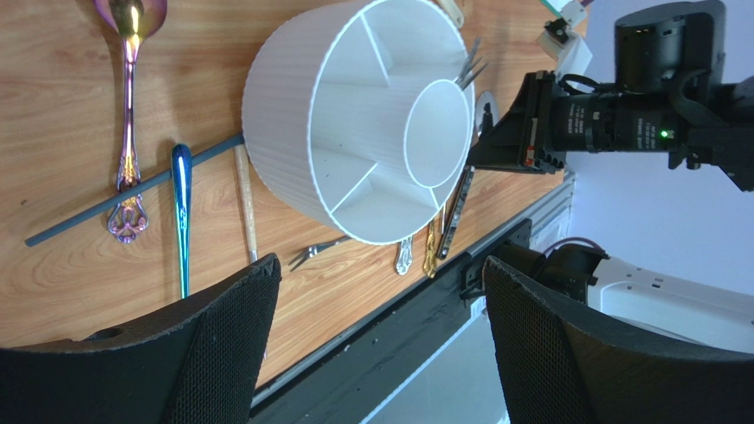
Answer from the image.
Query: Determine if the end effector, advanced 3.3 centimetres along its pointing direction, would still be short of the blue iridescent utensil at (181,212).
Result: Yes.
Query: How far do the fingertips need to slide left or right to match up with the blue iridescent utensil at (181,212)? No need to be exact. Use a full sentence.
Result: The lateral move that lines the hand up with the blue iridescent utensil at (181,212) is 12 centimetres left.
